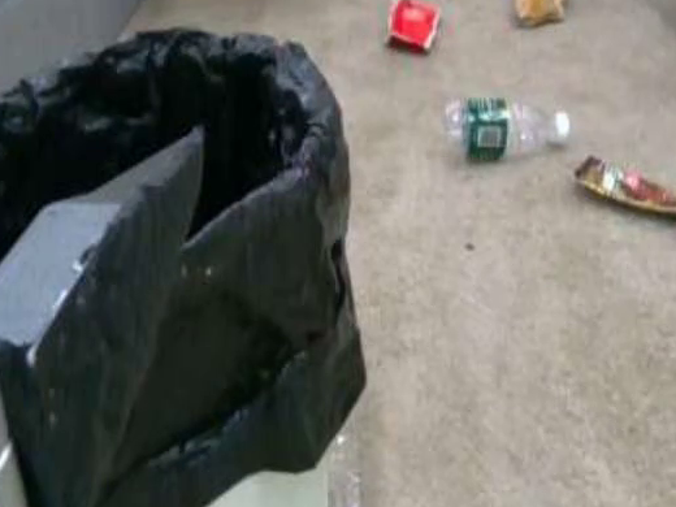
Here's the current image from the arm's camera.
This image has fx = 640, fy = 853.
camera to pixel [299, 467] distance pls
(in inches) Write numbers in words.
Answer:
Fifteen inches
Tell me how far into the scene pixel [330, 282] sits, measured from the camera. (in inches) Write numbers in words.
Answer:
Fifteen inches
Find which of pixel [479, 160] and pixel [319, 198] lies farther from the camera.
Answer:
Pixel [479, 160]
